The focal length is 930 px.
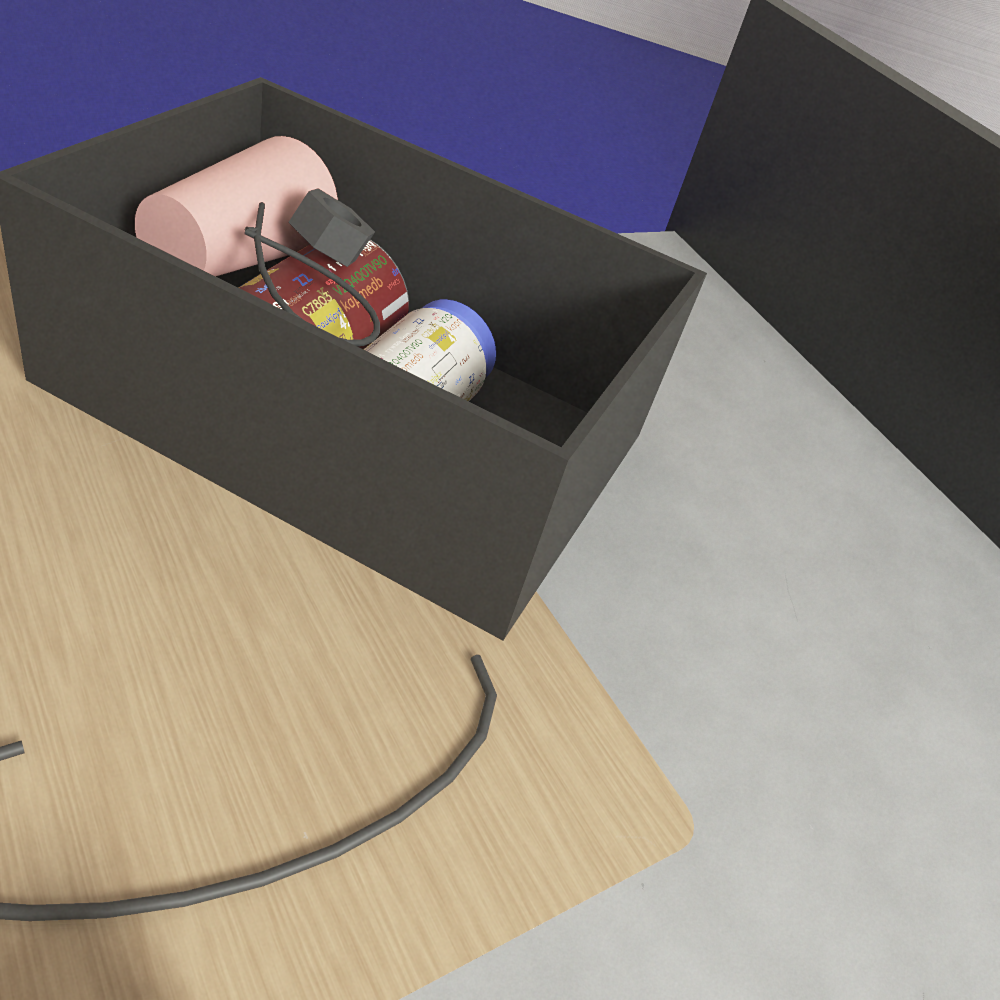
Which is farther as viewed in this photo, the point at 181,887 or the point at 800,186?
the point at 800,186

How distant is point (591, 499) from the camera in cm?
51.6

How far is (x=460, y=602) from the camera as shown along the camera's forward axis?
1.477 ft

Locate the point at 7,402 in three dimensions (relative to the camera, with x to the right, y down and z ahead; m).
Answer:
(-0.263, -0.052, 0.494)

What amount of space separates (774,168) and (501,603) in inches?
17.95

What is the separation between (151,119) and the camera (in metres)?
0.500

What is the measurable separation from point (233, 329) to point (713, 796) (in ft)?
0.984

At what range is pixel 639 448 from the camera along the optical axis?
0.586m

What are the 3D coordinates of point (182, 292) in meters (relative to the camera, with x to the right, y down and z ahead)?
(-0.142, -0.093, 0.416)

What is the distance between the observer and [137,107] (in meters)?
2.227

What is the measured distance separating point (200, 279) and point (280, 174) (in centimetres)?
14.4

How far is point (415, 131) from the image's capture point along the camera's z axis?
8.119ft

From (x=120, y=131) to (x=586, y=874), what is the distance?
429 millimetres

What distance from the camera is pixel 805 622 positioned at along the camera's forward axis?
0.507 metres

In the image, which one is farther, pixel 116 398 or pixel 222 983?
pixel 116 398

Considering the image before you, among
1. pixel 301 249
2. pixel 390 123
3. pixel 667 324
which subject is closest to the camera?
pixel 667 324

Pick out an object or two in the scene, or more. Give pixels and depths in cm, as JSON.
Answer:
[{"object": "cup", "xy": [230, 205], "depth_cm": 49.0}]

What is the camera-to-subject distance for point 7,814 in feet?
1.128
